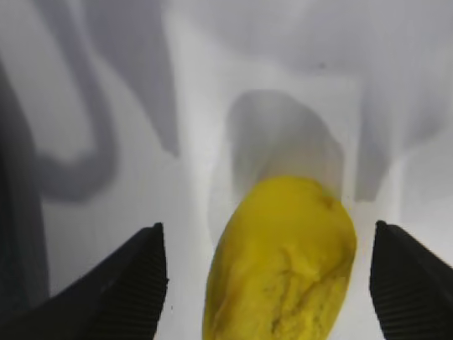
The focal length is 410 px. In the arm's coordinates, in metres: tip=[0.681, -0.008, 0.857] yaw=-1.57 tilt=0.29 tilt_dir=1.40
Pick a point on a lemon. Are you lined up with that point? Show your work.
Lemon: at (281, 274)
Where the gripper would land: (266, 254)
Offset right in the image: about 0.006 m
Offset up in the image: about -0.002 m
Image right, in the arm's axes = (cos(yaw), sin(yaw)) = (cos(-1.57), sin(-1.57)) = (0.001, -1.000)
Image up, in the arm's axes = (-sin(yaw), cos(yaw)) = (1.000, 0.001)
Move = offset right * image right + offset up * image up = 0.006 * (0.001, -1.000) + (-0.002) * (1.000, 0.001) = (-0.002, -0.006) m
Target = tip + move = (0.681, -0.008) + (-0.002, -0.006) = (0.679, -0.014) m
Length of the move = sqrt((-0.002)^2 + (-0.006)^2) = 0.006 m
Lined up (within 0.02 m)? 0.006 < 0.02, so yes
